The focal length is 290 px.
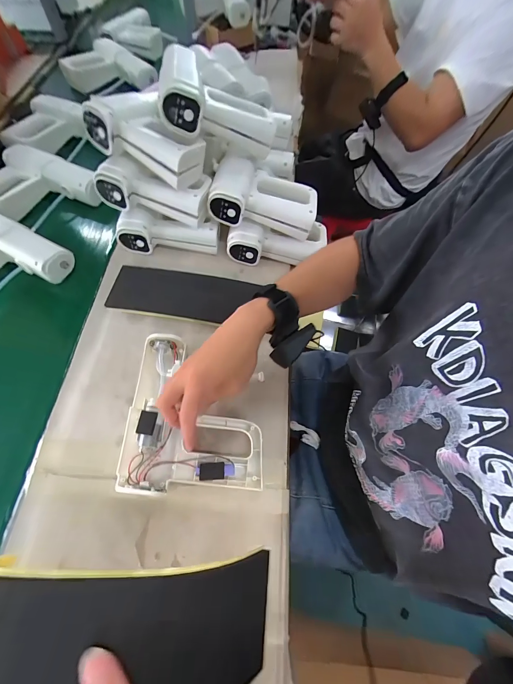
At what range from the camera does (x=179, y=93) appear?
40.3cm

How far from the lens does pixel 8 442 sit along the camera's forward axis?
53.5 cm

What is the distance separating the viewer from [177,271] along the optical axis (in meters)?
0.525

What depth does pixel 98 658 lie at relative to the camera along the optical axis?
0.604 ft

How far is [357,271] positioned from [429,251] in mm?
113

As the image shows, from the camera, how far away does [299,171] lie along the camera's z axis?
969 mm

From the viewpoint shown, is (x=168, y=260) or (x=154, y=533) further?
(x=168, y=260)

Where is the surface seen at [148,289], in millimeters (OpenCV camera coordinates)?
(-188, -91, 508)

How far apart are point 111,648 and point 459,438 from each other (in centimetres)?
30.1

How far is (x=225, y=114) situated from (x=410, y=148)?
0.528 m

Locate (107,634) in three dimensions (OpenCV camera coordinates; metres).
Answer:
(-0.099, 0.195, 0.194)

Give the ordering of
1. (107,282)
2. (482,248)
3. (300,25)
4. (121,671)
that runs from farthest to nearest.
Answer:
1. (300,25)
2. (107,282)
3. (482,248)
4. (121,671)

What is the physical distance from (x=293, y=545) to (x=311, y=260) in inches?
18.58

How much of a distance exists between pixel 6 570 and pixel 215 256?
1.625 ft

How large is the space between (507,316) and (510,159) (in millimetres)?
120

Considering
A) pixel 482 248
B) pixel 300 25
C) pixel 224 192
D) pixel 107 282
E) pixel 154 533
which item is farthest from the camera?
pixel 300 25

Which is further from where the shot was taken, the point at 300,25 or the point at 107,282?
the point at 300,25

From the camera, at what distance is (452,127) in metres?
0.700

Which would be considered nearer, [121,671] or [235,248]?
[121,671]

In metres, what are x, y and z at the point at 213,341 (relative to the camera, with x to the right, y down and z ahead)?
(-0.050, -0.001, 0.336)

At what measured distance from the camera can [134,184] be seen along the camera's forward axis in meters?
0.473

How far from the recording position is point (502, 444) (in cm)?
21.5

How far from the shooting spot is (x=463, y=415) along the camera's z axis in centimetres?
25.8
